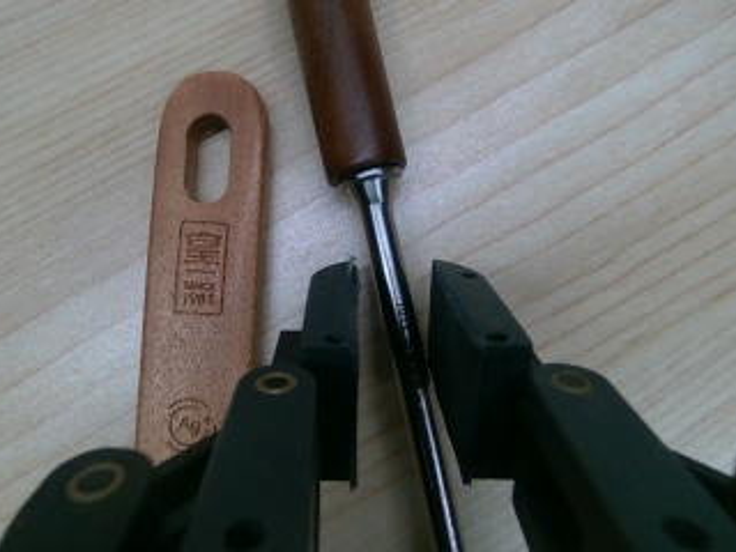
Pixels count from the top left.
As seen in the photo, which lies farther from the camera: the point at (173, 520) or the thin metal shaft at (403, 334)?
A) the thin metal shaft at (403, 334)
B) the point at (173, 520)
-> A
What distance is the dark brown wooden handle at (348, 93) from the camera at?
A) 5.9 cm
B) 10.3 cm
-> B
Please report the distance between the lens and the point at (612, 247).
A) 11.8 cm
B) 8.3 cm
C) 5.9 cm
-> A
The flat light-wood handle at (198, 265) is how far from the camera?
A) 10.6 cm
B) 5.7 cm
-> A
